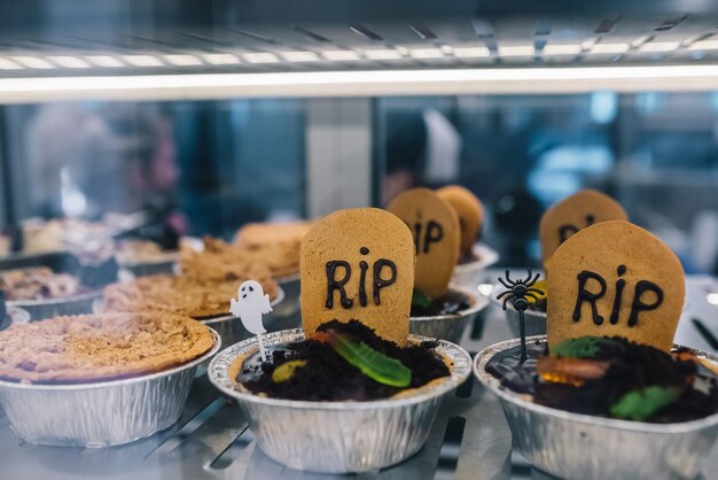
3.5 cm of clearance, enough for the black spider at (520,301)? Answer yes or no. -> Yes.
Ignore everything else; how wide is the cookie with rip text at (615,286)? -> From the image, the width of the cookie with rip text at (615,286) is estimated at 5.4 cm.
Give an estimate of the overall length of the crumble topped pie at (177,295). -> The true length of the crumble topped pie at (177,295), not its pixel size, is 10.6 cm.
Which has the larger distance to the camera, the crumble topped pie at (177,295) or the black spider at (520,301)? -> Of the crumble topped pie at (177,295) and the black spider at (520,301), the one sitting further away is the crumble topped pie.
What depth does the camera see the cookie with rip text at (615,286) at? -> The cookie with rip text at (615,286) has a depth from the camera of 48.9 cm.
